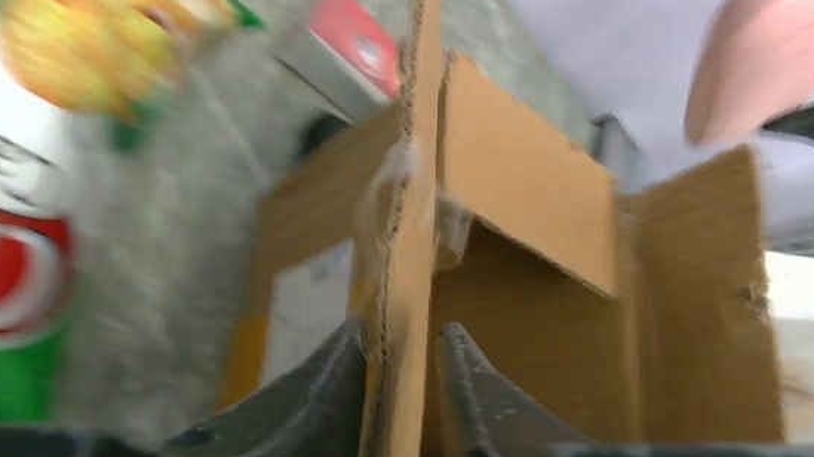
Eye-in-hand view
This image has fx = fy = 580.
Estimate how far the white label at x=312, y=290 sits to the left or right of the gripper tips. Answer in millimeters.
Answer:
49 millimeters to the left
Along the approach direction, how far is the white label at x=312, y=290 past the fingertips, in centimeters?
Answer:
8.4 centimeters
